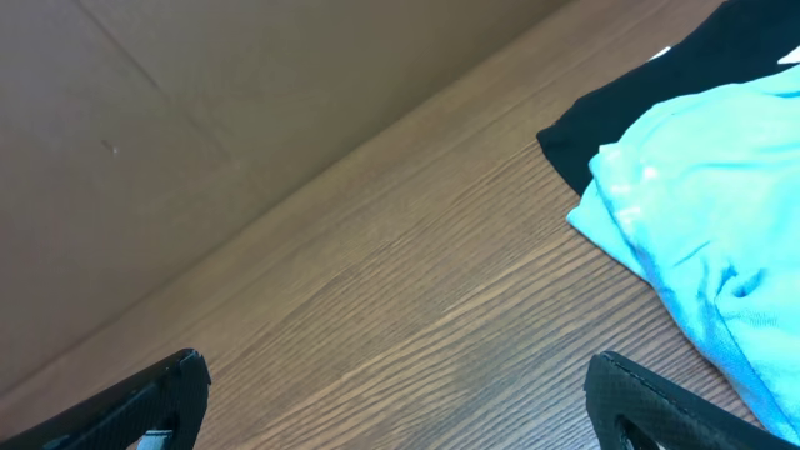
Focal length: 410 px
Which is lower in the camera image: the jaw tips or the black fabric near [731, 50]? the jaw tips
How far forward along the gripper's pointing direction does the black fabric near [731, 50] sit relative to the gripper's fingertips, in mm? 303 mm
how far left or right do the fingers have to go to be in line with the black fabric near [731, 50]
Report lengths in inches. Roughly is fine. 11 in right
